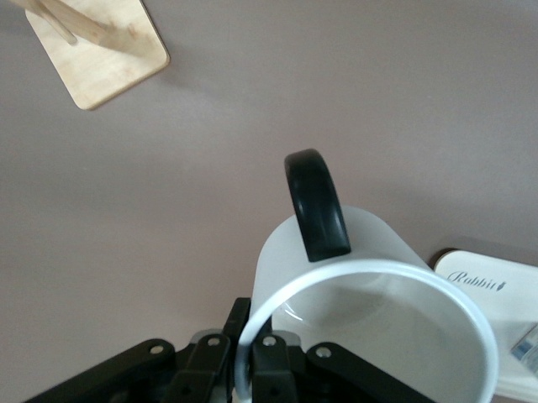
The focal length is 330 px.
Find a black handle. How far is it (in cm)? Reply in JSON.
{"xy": [316, 205], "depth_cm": 11.4}
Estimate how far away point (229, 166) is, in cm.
50.0
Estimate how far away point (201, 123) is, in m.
0.491
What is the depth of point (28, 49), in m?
0.488
